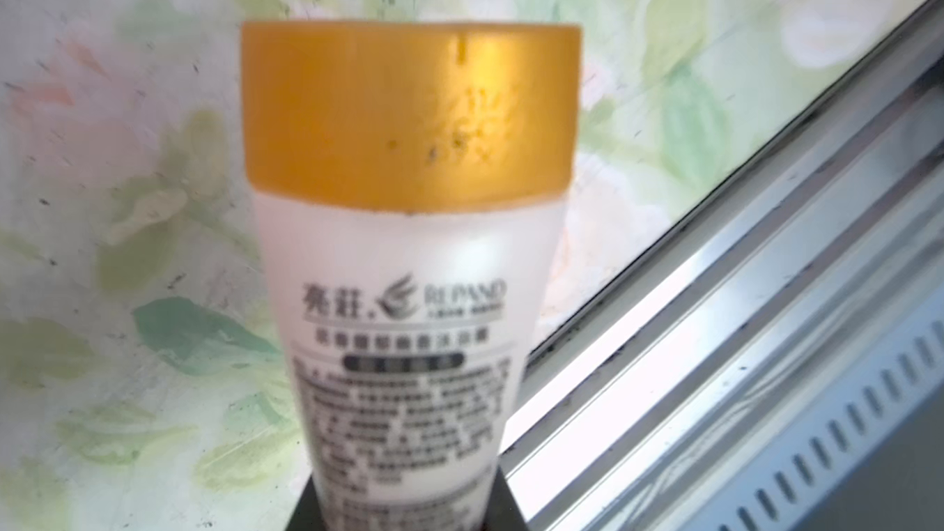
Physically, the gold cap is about 41 millimeters in length.
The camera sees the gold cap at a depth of 49 millimeters.
